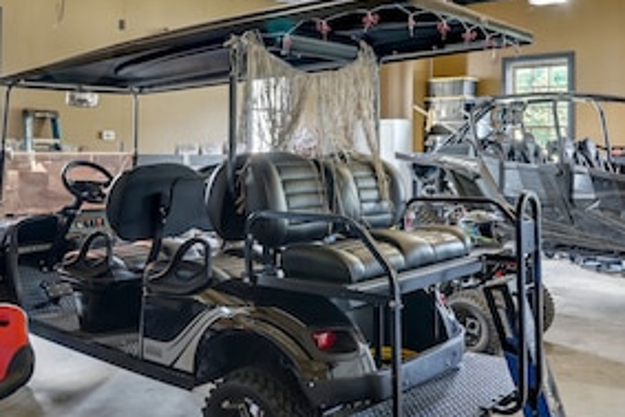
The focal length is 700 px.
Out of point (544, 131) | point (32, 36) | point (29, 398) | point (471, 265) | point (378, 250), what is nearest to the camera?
point (378, 250)

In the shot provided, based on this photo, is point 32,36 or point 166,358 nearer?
point 166,358

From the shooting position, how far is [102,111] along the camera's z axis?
795cm

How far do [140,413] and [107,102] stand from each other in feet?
15.7

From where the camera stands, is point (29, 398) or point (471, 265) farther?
point (29, 398)

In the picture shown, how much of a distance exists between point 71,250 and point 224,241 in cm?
193

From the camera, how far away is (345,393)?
2700mm

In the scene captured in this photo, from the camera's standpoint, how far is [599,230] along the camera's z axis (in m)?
6.61

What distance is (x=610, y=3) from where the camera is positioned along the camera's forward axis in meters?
9.67

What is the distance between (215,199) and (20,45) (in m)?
4.96

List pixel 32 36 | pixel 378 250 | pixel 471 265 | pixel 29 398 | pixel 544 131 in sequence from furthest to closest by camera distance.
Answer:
1. pixel 544 131
2. pixel 32 36
3. pixel 29 398
4. pixel 471 265
5. pixel 378 250

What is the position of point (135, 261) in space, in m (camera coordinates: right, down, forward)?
(-1.10, 0.32, 4.40)

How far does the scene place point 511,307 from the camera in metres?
2.90

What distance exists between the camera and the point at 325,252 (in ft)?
9.30

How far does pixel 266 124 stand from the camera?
3.21m

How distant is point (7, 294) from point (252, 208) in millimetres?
2173

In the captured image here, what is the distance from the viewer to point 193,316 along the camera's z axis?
3349mm

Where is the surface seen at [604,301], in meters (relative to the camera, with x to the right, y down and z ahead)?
(2.79, 0.87, 6.88)

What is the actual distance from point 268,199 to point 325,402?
3.02ft

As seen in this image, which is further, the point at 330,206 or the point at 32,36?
the point at 32,36

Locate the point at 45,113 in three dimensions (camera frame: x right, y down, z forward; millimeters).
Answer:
(-2838, -1018, 7312)

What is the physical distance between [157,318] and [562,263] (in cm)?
680

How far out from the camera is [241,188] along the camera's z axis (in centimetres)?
332
